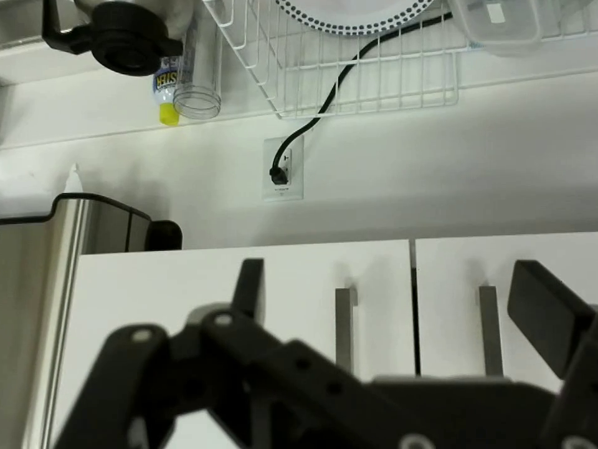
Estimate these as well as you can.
Check whether the distance from the camera to the surface at <452, 231> is below 100 centimetres.
Answer: Yes
Give the depth of the surface at <132, 416> relative to the camera. (in centimeters)
Answer: Approx. 8.4 centimetres
Please report the distance between the lens and the surface at <159, 297>. (in centimeters)
Answer: Approx. 44.8 centimetres
Distance of the surface at <215, 290> relative to the surface at <101, 247>, in centimeters?
Answer: Approx. 35.6 centimetres
Which is farther from the spot the photo was taken from, the surface at <101, 247> or the surface at <215, 290>?
Answer: The surface at <101, 247>
Next, the distance between the surface at <132, 416> and the surface at <452, 231>. (in centimeters)
Answer: Approx. 67.5 centimetres
